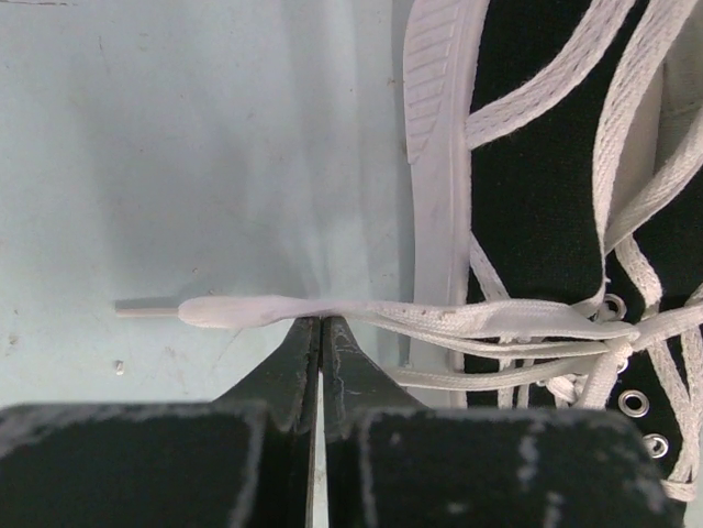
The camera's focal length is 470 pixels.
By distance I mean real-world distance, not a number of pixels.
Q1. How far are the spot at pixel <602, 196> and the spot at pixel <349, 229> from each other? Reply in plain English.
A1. The estimated distance from the spot at pixel <349, 229> to the spot at pixel <602, 196> is 3.0 inches.

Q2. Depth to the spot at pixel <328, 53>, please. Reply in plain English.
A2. From the viewpoint of this photo, the spot at pixel <328, 53> is 5.9 inches away.

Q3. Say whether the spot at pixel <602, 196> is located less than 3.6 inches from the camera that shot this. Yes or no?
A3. no

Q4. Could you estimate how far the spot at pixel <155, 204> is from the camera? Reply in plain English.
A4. By my estimate, the spot at pixel <155, 204> is 5.5 inches from the camera.

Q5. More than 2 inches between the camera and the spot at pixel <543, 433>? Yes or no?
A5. no

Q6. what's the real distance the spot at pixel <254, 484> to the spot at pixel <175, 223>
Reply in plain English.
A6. Between the spot at pixel <254, 484> and the spot at pixel <175, 223>, the distance is 4.7 inches.

